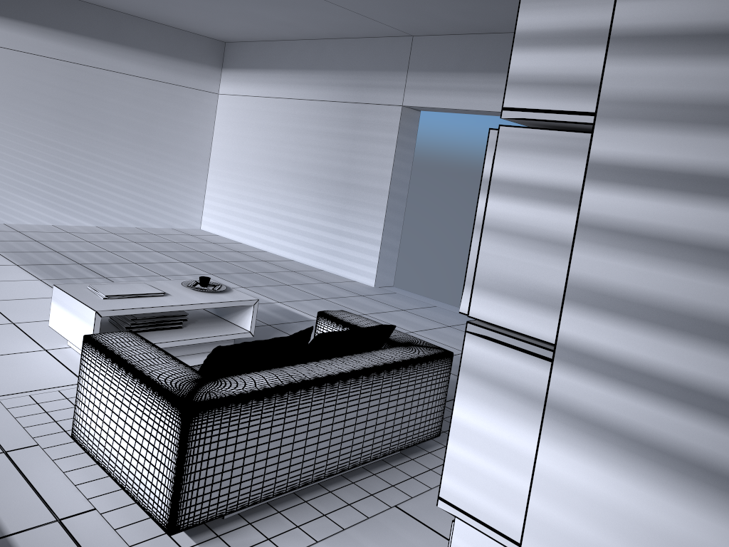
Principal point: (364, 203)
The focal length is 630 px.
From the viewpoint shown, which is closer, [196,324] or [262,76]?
[196,324]

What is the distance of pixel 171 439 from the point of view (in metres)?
2.25

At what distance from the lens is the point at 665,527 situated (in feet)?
2.87

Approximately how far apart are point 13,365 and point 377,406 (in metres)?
2.24

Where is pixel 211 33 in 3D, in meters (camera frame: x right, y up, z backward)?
(-2.32, 2.57, -9.49)

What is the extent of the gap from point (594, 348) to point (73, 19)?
8.95 m

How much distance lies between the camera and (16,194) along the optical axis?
26.9ft

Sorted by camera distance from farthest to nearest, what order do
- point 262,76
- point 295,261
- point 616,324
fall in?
point 262,76
point 295,261
point 616,324

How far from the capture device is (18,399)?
10.7 feet

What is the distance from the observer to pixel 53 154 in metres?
8.46

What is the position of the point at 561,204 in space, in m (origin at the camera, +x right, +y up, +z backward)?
(0.38, 0.00, -1.20)

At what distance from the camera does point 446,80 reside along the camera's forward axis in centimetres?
710

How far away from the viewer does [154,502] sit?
2.31 meters

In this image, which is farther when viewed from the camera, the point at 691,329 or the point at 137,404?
the point at 137,404

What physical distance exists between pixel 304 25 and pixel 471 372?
23.1ft

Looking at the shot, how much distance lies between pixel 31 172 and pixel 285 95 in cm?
353

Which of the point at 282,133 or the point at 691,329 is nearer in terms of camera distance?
the point at 691,329

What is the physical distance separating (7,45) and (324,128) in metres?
4.10

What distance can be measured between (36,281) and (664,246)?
5.81 meters

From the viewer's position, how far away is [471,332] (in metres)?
1.32

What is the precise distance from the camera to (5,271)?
19.0 ft

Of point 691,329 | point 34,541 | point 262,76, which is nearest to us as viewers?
point 691,329

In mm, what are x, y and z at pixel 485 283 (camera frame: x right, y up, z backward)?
(251, -166, -1304)
